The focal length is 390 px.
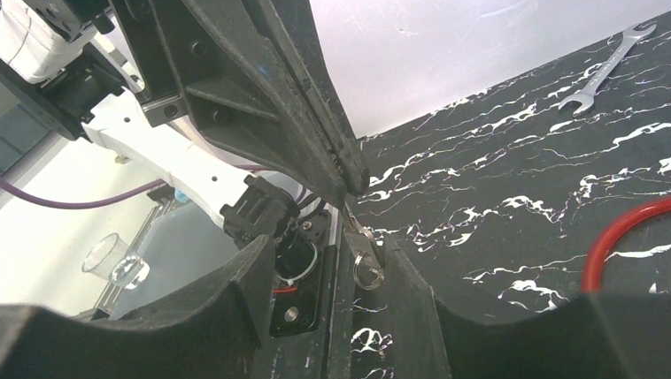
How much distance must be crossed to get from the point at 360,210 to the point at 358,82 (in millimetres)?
255

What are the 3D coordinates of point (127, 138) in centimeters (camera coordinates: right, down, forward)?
(-23.5, -5.8, 42.9)

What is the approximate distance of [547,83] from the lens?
1.761ft

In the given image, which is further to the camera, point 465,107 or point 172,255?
point 172,255

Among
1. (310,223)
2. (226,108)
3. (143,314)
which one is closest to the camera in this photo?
(143,314)

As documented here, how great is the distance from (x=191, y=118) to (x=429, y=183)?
1.340 feet

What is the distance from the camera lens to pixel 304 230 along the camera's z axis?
1.916ft

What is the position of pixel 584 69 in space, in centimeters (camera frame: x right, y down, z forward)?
(33.6, -16.2, 51.5)

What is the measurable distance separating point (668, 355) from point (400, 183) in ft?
1.732

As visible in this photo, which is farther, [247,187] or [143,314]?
[247,187]

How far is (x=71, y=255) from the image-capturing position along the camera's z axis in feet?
5.051

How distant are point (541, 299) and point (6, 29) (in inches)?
21.19

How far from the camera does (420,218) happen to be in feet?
1.595

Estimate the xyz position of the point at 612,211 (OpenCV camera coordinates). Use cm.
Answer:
(26.3, 2.1, 36.3)

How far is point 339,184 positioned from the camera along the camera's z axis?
12.8cm

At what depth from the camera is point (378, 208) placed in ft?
1.779

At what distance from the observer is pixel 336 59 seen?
660 mm

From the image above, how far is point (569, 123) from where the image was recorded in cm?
46.6

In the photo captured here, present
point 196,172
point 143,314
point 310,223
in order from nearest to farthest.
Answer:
1. point 143,314
2. point 196,172
3. point 310,223

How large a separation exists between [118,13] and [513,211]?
0.404m

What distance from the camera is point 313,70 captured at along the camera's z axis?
0.425ft

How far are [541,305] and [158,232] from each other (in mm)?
805

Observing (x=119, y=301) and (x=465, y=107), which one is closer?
(x=465, y=107)
